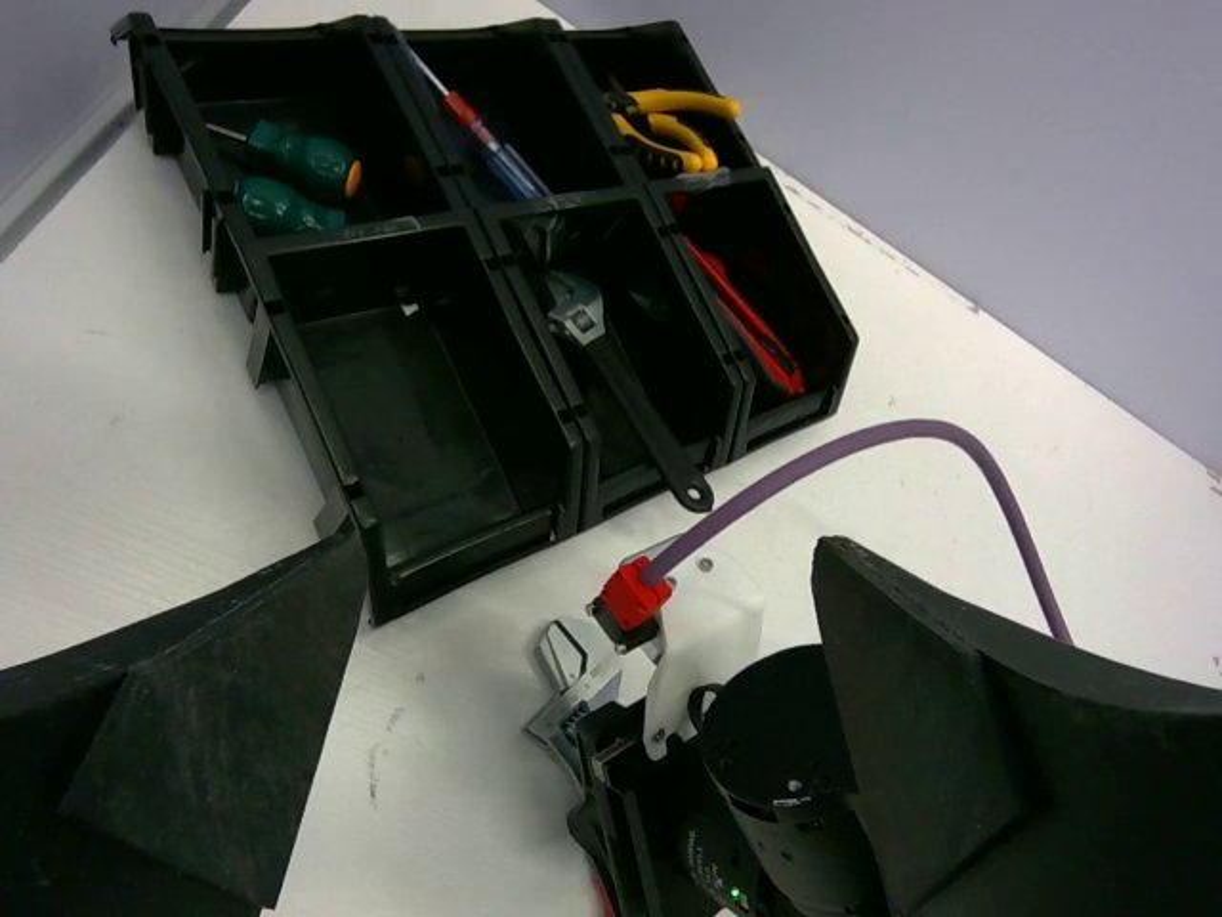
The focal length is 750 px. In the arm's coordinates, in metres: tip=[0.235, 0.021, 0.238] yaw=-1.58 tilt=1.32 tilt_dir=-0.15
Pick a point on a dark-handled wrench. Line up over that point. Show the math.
Dark-handled wrench: pixel (611, 373)
Going straight down, the gripper lands at: (365, 686)
Error right in the picture ≈ 0.117 m
Error up in the picture ≈ 0.186 m
Picture right, in the arm's axes = (cos(yaw), sin(yaw)) = (cos(-1.58), sin(-1.58)) = (-0.009, -1.000)
Picture up, in the arm's axes = (-sin(yaw), cos(yaw)) = (1.000, -0.009)
Move = error right × picture right + error up × picture up = 0.117 × (-0.009, -1.000) + 0.186 × (1.000, -0.009) = (0.185, -0.119) m
Target = tip + move = (0.235, 0.021) + (0.185, -0.119) = (0.420, -0.098) m
Distance to move = √(0.185² + (-0.119)²) = 0.220 m
Already lined up (within 0.02 m)? 0.220 ≥ 0.02, so no
